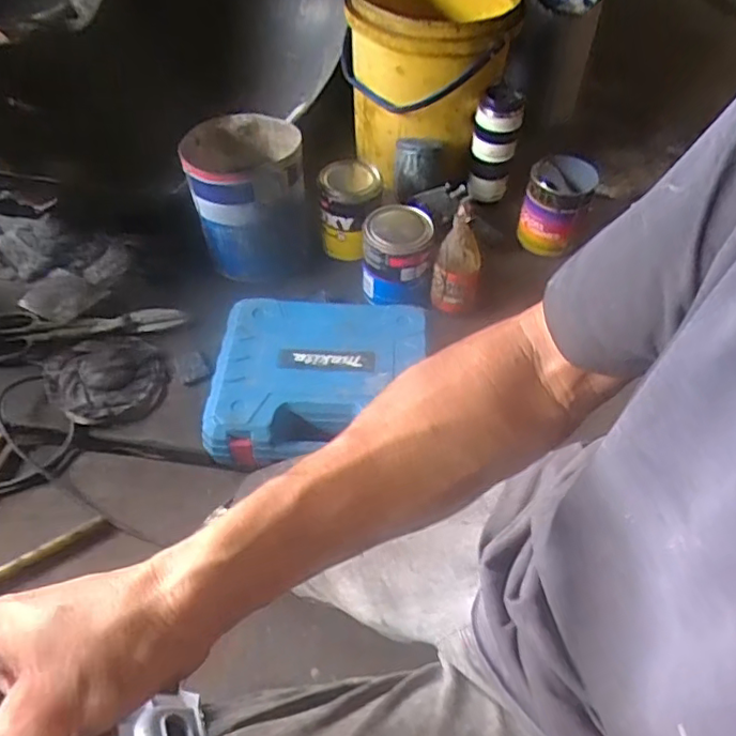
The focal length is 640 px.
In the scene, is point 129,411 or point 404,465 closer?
point 404,465

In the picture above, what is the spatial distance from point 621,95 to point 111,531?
46.06 inches

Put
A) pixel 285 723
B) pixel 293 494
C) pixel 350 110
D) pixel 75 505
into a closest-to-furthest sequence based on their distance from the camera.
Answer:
pixel 293 494 < pixel 285 723 < pixel 75 505 < pixel 350 110

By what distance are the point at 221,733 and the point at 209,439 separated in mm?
419

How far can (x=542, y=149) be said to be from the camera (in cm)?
122.4

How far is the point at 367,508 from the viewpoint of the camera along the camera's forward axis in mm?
304

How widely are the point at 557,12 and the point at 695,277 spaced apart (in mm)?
989

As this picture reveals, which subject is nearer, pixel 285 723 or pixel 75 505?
pixel 285 723

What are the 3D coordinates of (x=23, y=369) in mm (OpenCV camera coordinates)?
(-469, 2, 864)

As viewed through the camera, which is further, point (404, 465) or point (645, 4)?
point (645, 4)

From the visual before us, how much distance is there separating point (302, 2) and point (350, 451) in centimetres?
92.0

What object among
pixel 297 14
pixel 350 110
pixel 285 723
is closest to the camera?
pixel 285 723

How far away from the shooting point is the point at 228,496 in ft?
2.500

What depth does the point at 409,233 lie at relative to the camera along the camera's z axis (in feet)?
2.880

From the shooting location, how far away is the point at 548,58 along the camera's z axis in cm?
110.7

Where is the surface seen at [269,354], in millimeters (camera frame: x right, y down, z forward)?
(-126, -17, 808)

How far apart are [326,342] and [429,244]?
21.0 centimetres

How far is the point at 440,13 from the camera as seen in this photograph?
1034 mm

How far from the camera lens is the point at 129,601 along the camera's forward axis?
25.2 centimetres

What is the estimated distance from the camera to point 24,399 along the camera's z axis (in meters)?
0.823

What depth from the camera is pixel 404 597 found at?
0.503m

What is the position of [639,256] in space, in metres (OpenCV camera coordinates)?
(0.122, -0.050, 0.285)

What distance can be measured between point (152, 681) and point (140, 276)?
79.9cm
